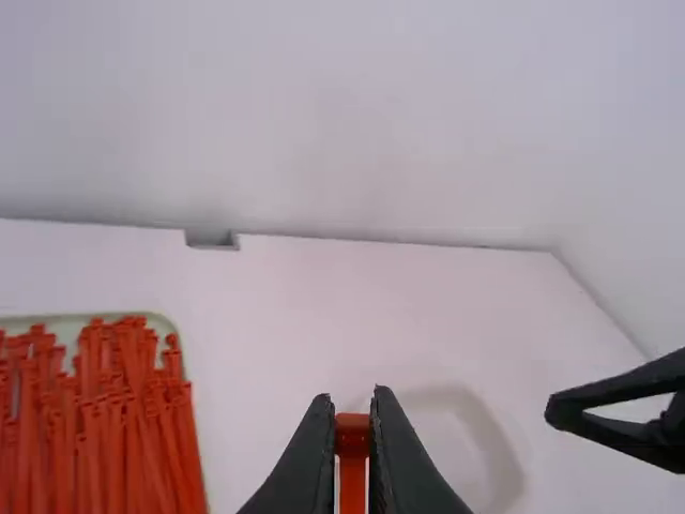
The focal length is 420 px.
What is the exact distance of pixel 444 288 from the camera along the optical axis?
2.213 ft

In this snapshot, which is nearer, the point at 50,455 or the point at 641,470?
the point at 50,455

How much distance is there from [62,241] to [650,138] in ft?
3.28

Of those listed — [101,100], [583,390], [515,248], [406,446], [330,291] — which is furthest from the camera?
[515,248]

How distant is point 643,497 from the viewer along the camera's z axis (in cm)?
53.9

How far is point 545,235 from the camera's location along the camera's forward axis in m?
0.94

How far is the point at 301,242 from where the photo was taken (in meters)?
0.59

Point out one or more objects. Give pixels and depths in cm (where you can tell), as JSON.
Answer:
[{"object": "white bowl", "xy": [450, 439], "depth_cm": 46.0}, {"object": "tie", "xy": [352, 456]}]

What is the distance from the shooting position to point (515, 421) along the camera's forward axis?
53.0cm

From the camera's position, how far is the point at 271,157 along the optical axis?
50.3 cm

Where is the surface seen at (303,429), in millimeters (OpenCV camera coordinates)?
(-9, 30, 74)

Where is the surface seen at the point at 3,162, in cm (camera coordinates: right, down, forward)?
(-32.6, -9.3, 38.8)

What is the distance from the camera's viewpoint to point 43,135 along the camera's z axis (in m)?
0.39

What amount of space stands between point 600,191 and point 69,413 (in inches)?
38.80

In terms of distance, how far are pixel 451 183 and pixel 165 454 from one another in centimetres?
54.4

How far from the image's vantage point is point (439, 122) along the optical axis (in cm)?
57.1

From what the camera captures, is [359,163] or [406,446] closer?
[406,446]

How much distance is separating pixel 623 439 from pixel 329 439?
18.2 centimetres
